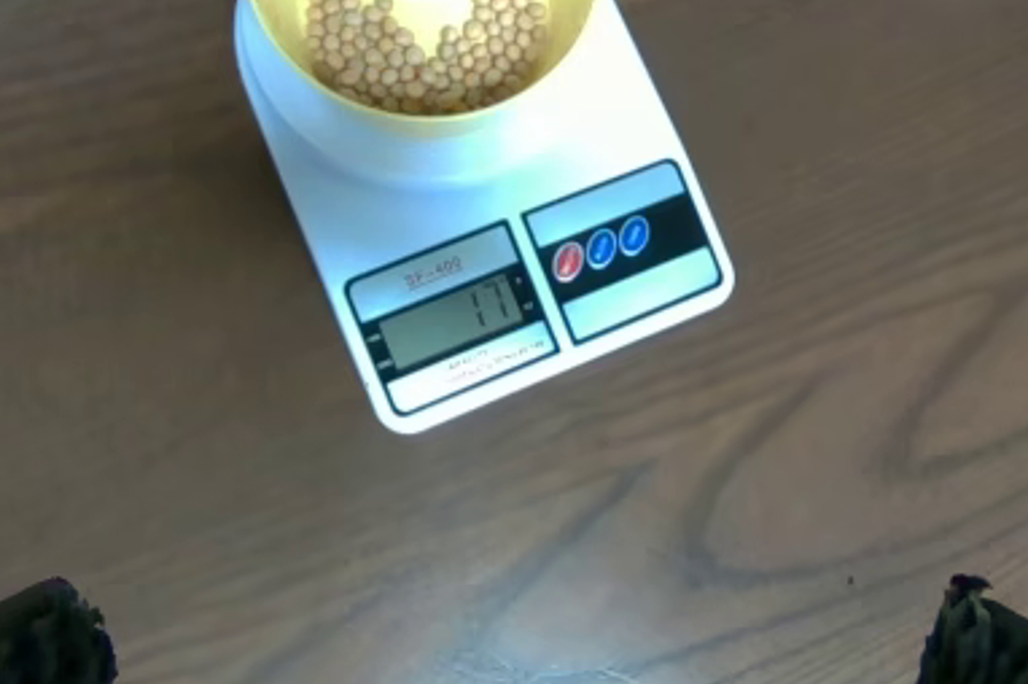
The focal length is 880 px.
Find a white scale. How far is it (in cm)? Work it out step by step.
Pixel: (512, 241)
Edge pixels: (300, 223), (649, 81)
Size in the image = sqrt((649 - 300)^2 + (223 - 81)^2) = 377 px
Actual size: about 15.0 cm
Distance from the camera = focal length * actual size / size in the image = 880 * 15.0 / 377 = 35.0 cm
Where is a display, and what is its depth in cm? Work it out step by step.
Pixel: (477, 311)
Edge pixels: (389, 346), (511, 297)
Size in the image = sqrt((511 - 389)^2 + (346 - 297)^2) = 131 px
Actual size: about 5.0 cm
Distance from the camera = focal length * actual size / size in the image = 880 * 5.0 / 131 = 33.6 cm
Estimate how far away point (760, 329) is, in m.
0.364
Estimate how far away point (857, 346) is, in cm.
36.7
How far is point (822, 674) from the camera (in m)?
0.340
